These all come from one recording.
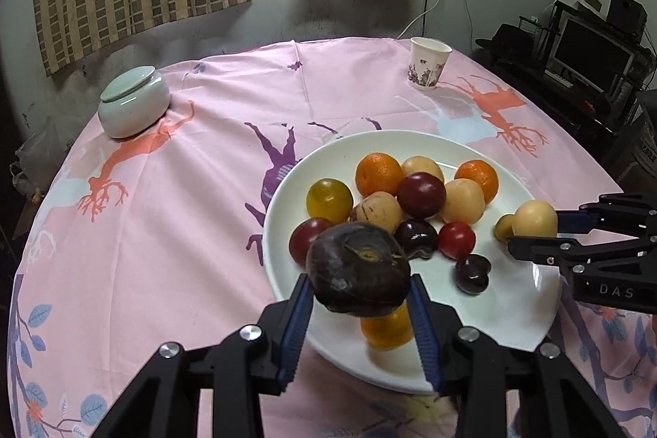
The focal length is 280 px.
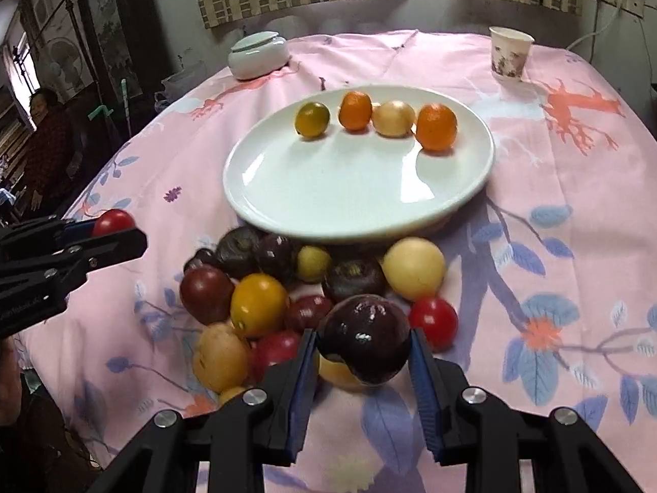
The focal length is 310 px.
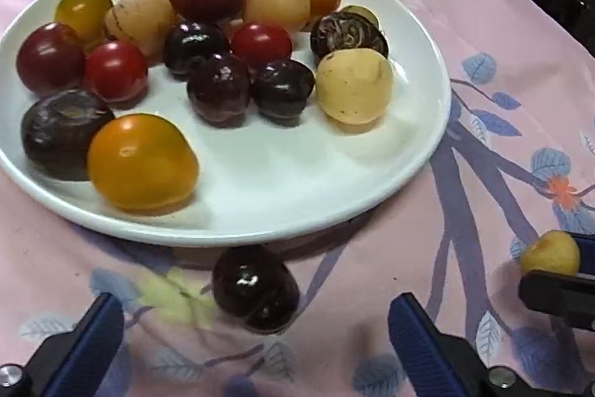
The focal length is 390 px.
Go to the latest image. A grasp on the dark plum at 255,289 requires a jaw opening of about 0.033 m.
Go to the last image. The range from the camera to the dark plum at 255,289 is 0.124 m.
